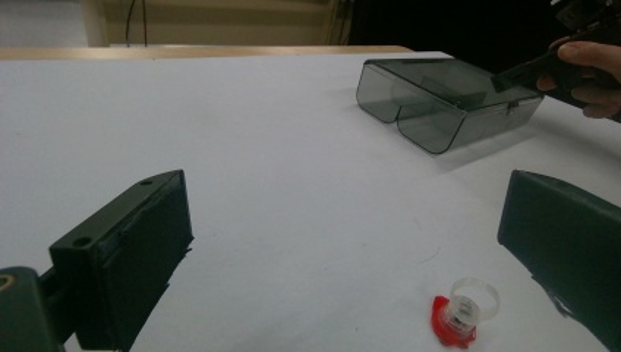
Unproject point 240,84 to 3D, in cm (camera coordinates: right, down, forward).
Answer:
(-7.4, -9.8, 34.0)

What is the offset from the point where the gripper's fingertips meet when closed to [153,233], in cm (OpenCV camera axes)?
(-4.5, 1.1, -4.0)

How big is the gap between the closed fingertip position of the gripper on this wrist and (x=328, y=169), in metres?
0.13

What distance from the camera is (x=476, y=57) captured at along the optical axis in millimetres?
1075

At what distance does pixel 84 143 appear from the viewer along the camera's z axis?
210 millimetres

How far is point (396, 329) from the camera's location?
0.487 feet

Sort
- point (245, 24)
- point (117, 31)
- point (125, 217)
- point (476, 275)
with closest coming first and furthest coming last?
point (125, 217)
point (476, 275)
point (117, 31)
point (245, 24)

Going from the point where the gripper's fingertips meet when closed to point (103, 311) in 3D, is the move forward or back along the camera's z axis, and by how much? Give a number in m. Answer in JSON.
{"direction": "back", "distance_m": 0.055}

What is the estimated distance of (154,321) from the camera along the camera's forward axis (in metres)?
0.13

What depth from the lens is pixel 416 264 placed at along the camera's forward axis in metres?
0.18

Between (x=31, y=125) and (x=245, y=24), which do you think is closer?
(x=31, y=125)

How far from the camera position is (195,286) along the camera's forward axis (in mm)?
145

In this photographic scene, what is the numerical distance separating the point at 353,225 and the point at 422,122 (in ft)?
0.48

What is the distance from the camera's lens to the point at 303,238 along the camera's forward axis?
0.18m

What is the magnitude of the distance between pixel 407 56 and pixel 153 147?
52.1cm

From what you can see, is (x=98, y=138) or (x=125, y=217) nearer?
(x=125, y=217)

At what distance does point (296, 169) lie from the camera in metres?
0.24

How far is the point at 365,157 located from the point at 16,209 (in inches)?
8.85

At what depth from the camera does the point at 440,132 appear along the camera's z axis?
285mm

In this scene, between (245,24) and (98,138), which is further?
(245,24)

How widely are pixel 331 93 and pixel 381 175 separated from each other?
158 mm

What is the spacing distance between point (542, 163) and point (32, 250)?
0.42m

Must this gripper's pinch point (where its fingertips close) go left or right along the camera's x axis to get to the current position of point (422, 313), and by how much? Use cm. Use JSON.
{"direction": "right", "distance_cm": 4.6}

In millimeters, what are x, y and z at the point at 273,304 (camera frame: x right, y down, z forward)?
(-17, 59, 146)

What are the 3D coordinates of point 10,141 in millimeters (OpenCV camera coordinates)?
(-187, -22, 197)

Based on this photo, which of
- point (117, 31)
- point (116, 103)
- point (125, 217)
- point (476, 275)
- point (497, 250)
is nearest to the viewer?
point (125, 217)

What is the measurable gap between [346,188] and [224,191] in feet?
0.28
